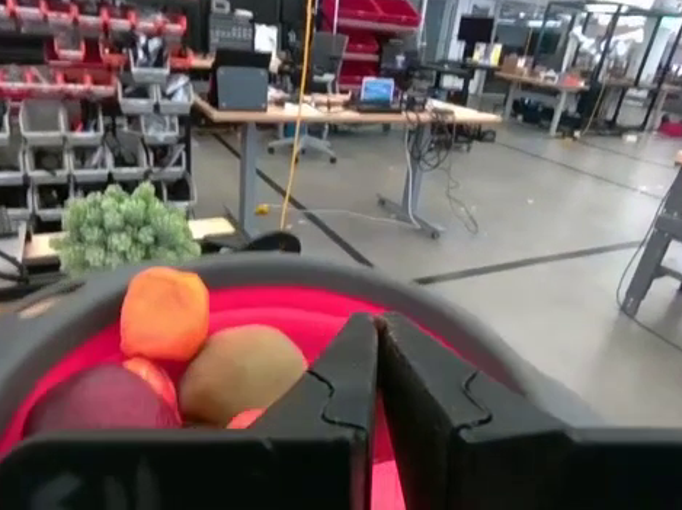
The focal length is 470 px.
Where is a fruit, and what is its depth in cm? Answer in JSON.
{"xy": [246, 369], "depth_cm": 18.6}
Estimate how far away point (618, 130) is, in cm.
621.9
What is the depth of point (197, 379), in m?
0.193
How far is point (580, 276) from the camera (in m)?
2.785
